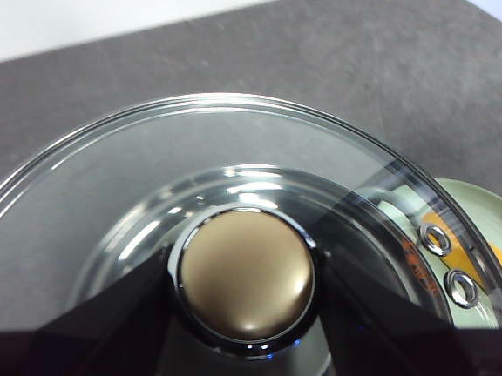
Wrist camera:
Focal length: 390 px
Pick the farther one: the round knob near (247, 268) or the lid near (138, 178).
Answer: the lid
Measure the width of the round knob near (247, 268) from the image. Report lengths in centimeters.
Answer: approximately 3.5 centimeters
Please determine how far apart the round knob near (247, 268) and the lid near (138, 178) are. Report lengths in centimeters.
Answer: approximately 10.2 centimeters
